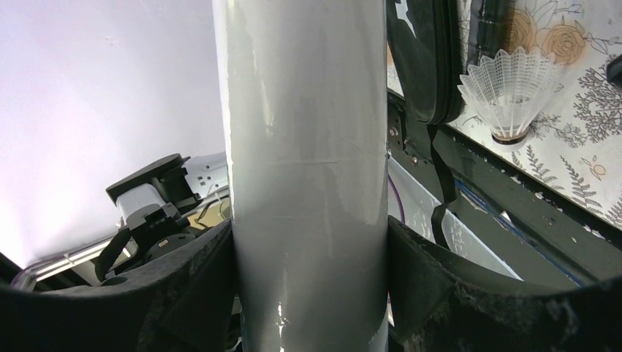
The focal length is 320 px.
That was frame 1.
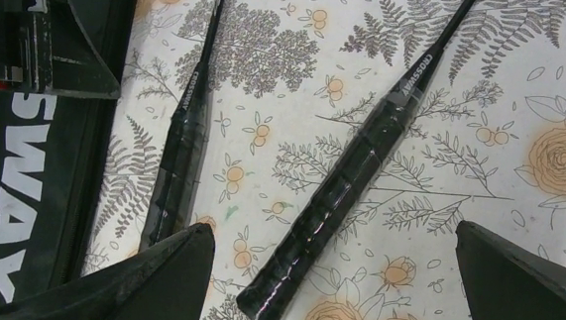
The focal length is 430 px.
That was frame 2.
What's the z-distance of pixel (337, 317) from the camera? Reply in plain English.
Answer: The camera is 255 mm from pixel (337, 317).
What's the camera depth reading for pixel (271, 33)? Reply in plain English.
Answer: Pixel (271, 33) sits about 335 mm away.
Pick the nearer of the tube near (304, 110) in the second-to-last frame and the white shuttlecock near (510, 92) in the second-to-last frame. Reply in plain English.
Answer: The tube is closest.
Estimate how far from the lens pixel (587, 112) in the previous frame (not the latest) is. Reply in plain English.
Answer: About 211 mm.
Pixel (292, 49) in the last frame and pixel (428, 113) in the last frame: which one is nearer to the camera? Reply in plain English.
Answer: I'd say pixel (428, 113) in the last frame.
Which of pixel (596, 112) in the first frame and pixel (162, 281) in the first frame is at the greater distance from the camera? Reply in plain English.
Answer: Looks like pixel (596, 112) in the first frame.
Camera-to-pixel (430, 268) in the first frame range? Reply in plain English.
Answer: Looks like 82 mm.
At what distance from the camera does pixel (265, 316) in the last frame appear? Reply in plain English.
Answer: About 247 mm from the camera.
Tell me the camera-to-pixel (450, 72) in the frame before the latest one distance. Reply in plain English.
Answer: 307 mm, roughly.
